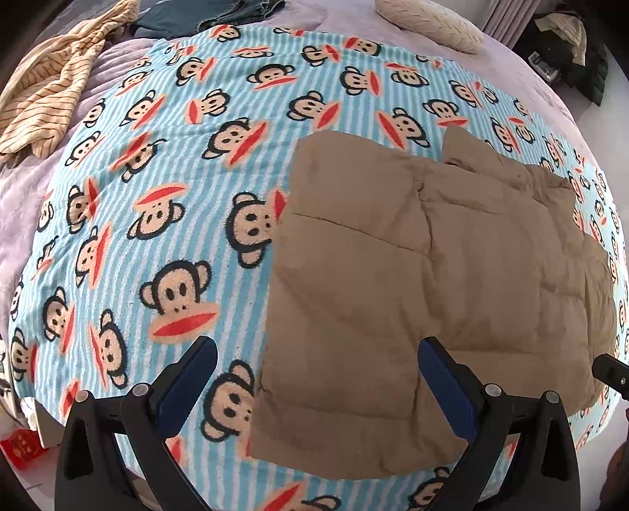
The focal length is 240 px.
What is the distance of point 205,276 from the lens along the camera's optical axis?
20.9 cm

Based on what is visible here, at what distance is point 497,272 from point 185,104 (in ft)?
1.45

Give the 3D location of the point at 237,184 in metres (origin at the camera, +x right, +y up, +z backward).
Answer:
(-0.085, 0.089, -0.238)

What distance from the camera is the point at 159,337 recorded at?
0.19 metres

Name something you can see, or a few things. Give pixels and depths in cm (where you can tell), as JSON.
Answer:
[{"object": "blue striped monkey-print blanket", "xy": [156, 196], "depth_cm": 22.8}, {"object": "beige striped garment", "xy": [50, 87]}, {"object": "tan quilted jacket", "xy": [432, 275]}, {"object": "cream pillow", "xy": [429, 24]}]

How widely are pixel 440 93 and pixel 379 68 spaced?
118 millimetres

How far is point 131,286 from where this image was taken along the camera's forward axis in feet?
0.64

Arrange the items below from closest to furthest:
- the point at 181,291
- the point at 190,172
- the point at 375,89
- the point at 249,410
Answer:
1. the point at 249,410
2. the point at 181,291
3. the point at 190,172
4. the point at 375,89

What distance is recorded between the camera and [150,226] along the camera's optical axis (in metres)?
0.22

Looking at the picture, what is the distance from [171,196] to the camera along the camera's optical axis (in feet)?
0.75

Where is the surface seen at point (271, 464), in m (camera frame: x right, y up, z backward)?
(-0.039, -0.171, -0.155)

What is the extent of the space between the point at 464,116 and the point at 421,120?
105 millimetres

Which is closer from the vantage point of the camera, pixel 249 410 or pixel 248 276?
pixel 249 410

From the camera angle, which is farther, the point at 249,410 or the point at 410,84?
the point at 410,84

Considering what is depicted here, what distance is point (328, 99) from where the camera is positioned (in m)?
0.28

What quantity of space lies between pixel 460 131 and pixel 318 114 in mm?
195

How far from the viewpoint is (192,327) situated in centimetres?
19.6

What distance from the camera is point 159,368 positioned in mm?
179
